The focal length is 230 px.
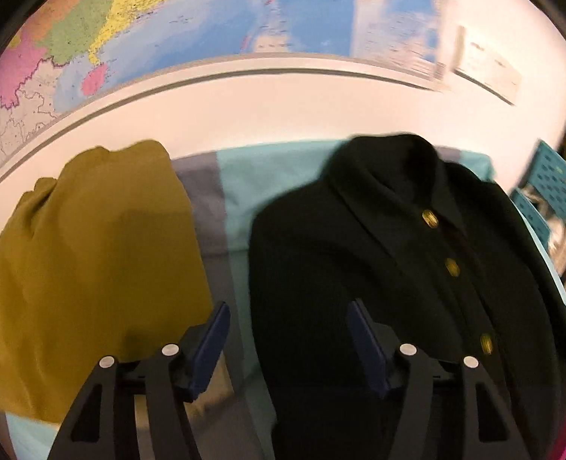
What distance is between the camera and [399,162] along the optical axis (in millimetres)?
258

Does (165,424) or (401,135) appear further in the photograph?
(401,135)

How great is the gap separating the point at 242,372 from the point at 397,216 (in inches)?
7.93

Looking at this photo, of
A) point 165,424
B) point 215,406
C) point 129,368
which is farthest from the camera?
point 215,406

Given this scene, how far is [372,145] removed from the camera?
0.856ft

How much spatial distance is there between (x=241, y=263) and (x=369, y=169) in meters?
0.172

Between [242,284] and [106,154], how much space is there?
0.187 meters

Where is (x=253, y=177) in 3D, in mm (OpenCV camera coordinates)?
(-37, -65, 282)

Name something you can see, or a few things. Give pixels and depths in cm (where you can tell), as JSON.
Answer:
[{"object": "black cardigan", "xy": [362, 251]}, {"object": "coloured map", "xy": [174, 32]}, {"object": "mustard garment", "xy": [92, 269]}, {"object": "teal table cloth", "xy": [272, 175], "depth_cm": 28.6}]

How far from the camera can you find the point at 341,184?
248mm

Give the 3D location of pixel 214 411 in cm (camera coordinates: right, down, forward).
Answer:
(-5.1, 13.0, 12.4)

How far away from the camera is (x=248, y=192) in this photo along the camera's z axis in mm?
276

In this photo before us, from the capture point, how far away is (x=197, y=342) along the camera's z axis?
80 mm

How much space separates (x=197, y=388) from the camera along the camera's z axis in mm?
63

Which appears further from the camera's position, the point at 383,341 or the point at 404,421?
the point at 383,341

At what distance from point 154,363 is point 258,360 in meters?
0.110

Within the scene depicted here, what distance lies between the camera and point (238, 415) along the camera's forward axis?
0.125 meters

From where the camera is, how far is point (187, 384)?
0.060 metres
